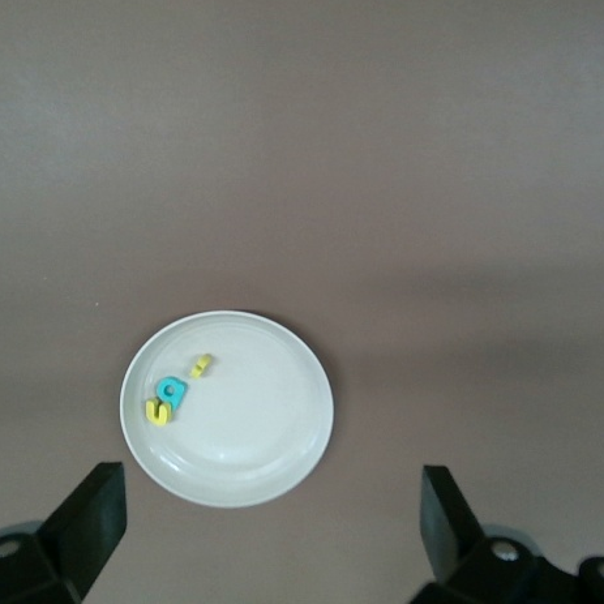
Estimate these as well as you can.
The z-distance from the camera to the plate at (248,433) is 50 centimetres.
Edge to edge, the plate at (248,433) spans 20 centimetres.
